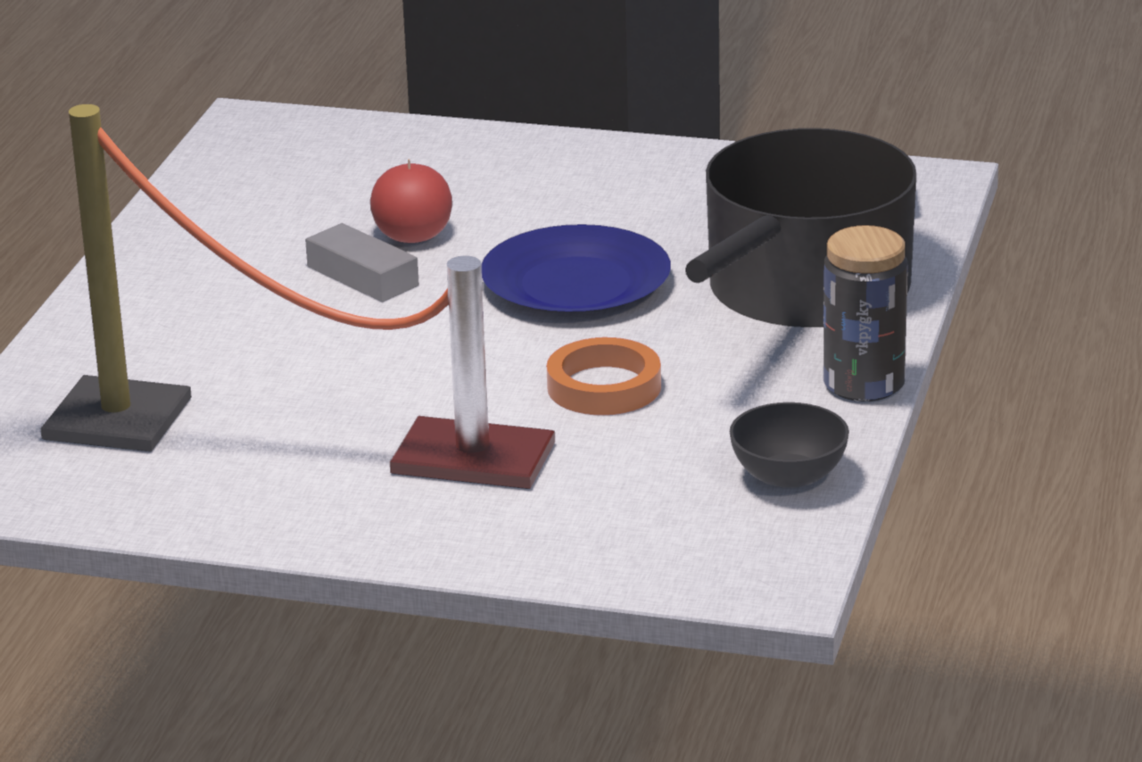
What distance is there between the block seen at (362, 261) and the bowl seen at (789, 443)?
I get 51 centimeters.
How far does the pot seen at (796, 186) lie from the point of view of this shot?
Maybe 330 centimeters.
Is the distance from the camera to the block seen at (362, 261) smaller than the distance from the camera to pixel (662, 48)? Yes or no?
yes
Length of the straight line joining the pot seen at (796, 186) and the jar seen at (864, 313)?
That's roughly 35 centimeters.
